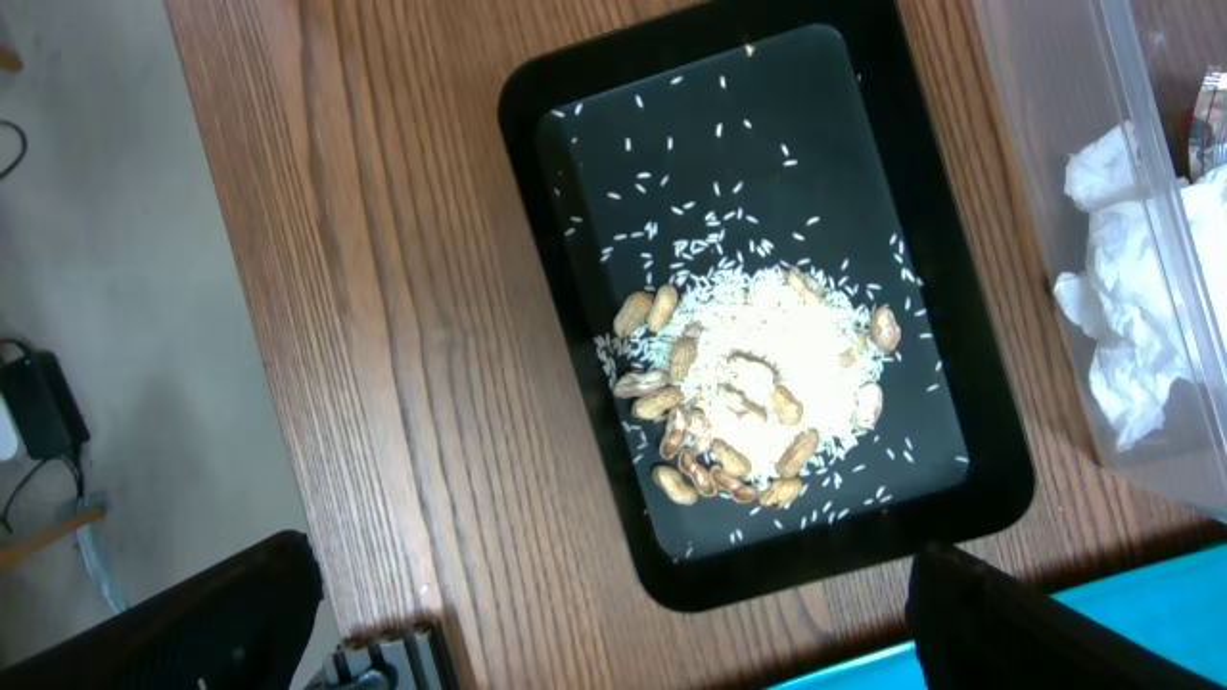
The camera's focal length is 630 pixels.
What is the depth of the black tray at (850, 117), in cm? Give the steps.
Physical size ≈ 19.4 cm
Edge pixels: (570, 351), (961, 234)
Size in the image = sqrt((961 - 570)^2 + (351 - 234)^2) = 408 px
Distance = focal length * physical size / size in the image = 630 * 19.4 / 408 = 30.0 cm
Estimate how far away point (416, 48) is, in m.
0.33
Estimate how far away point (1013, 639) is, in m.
0.07
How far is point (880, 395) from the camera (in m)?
0.32
